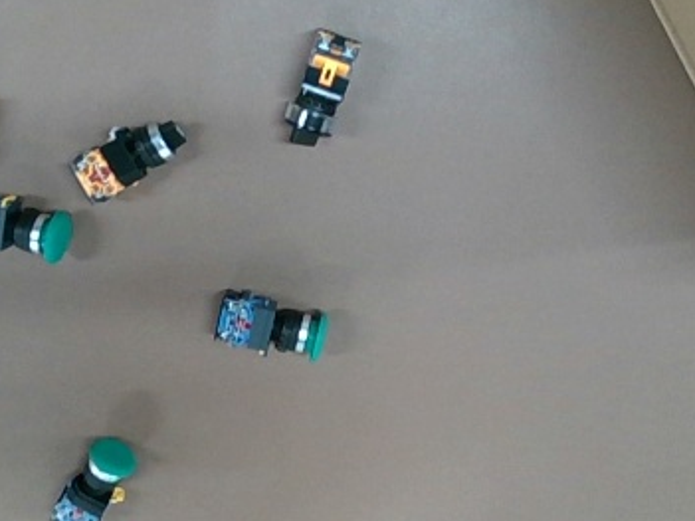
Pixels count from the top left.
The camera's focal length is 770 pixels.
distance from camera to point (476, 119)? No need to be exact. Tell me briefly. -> Measured from the camera, point (476, 119) is 54 centimeters away.
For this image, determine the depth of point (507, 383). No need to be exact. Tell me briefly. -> The z-distance from the camera to point (507, 383) is 60 centimeters.
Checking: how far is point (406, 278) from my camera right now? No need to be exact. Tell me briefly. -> Seen from the camera, point (406, 278) lies at a depth of 57 centimeters.
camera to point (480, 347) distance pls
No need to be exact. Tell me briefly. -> Measured from the camera, point (480, 347) is 59 centimeters away.
